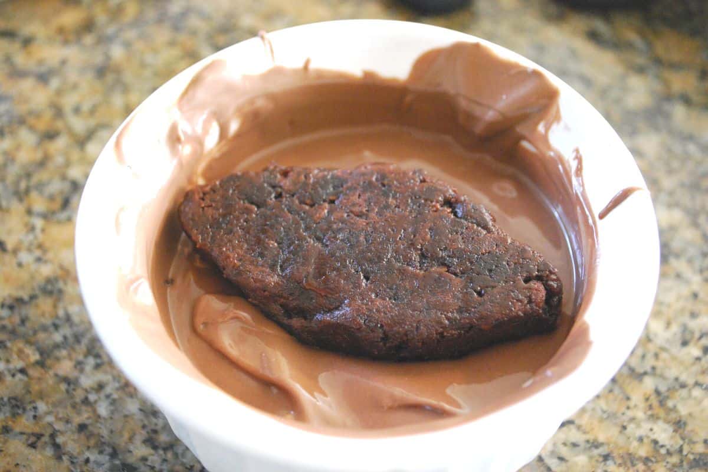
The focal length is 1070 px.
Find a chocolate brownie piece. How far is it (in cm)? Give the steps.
Location: (371, 260)
Edge pixels: (179, 212), (559, 308)
Size in pixels = sqrt((559 - 179)^2 + (308 - 212)^2) = 392 px
Actual size: about 7.0 cm
Depth = focal length * actual size / size in pixels = 1070 * 7.0 / 392 = 19.1 cm
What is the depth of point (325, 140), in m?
0.22
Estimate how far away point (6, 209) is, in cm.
23.5
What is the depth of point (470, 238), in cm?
19.3
